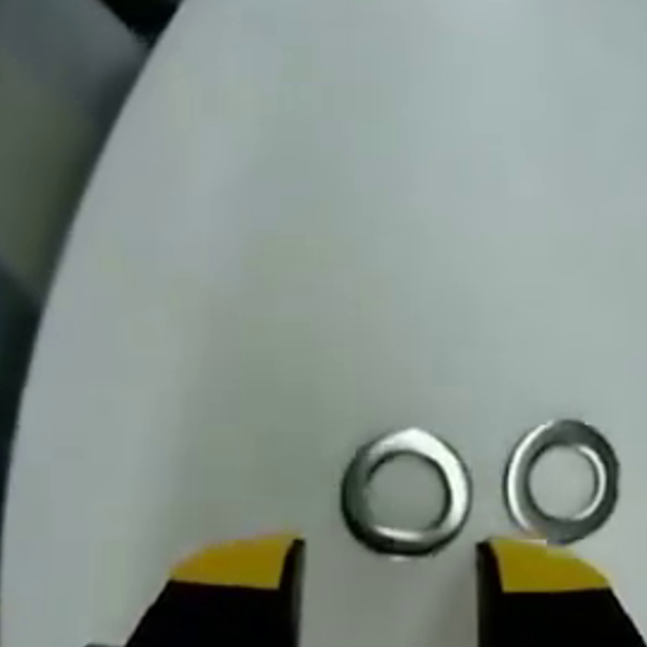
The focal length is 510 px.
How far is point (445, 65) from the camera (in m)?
0.18
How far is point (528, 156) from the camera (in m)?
0.17
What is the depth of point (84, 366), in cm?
14.3
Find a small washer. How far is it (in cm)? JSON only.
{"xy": [407, 442], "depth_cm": 13.5}
